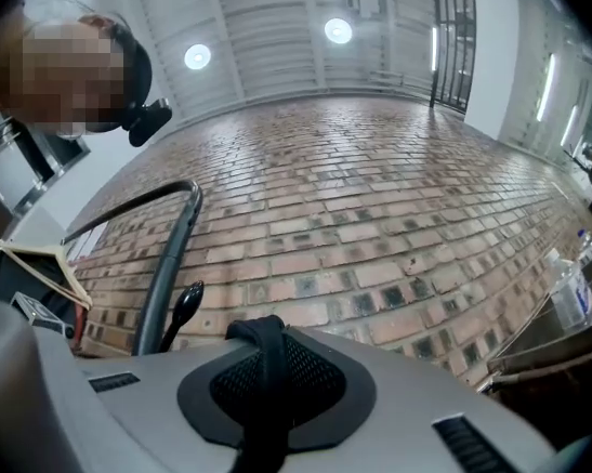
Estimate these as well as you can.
Am I right that point column 403, row 212 is closer to the camera than the knobbed peg at pixel column 187, row 298, or not?
Answer: Nope
Give the depth of the black strap at pixel column 275, row 365 relative to the camera. Give it in cm. Roughly is fine.
Answer: It's 8 centimetres away.
Camera distance of point column 182, row 320? Give it in cm. Roughly is fine.
Answer: Around 12 centimetres.
If you measured from the camera, would point column 289, row 320 or point column 372, row 99 be closer?
Answer: Point column 289, row 320 is nearer the lens.
Estimate how far from the lens point column 400, row 192 is. Give it in cm. Roughly is fine.
Answer: Its depth is about 53 centimetres.
Which lies at a shorter distance from the camera: point column 339, row 130 or point column 304, row 114?
Answer: The closer one is point column 339, row 130.
Based on this photo, what's the distance between the black strap at pixel column 275, row 365 and the knobbed peg at pixel column 187, row 298? Give it in cm. Roughly is fine.
Answer: The distance is about 10 centimetres.
